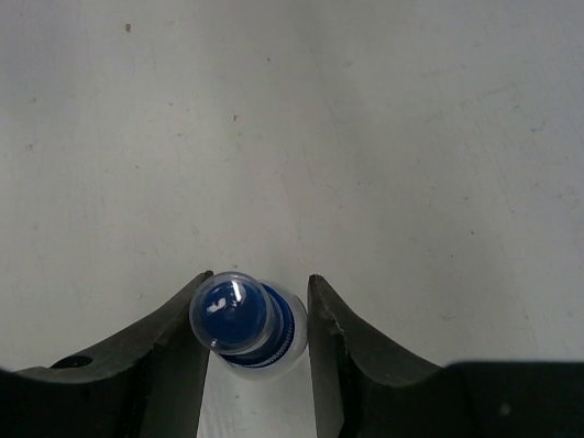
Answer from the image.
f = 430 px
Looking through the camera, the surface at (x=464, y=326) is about 0.228 metres away.
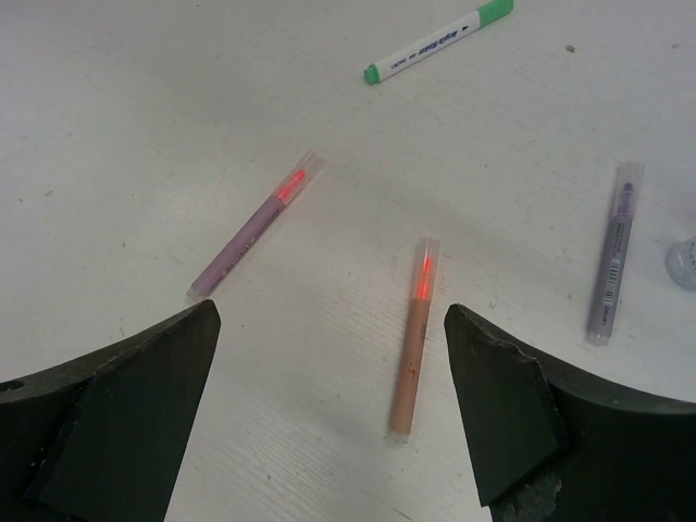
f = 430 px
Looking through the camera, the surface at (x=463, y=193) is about 0.276 metres away.
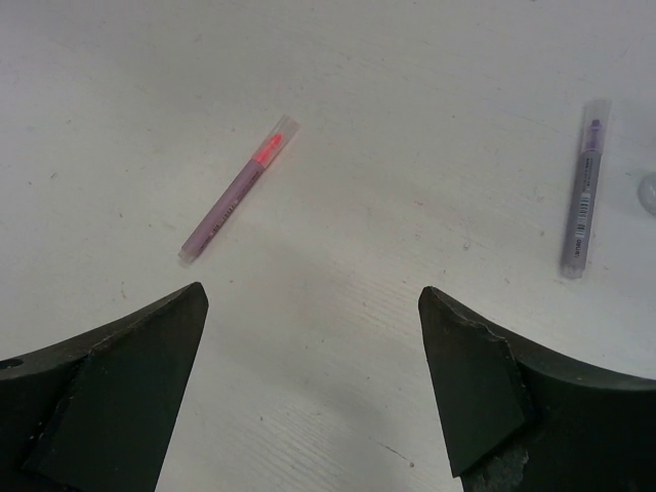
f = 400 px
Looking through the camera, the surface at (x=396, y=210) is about 0.262 metres away.
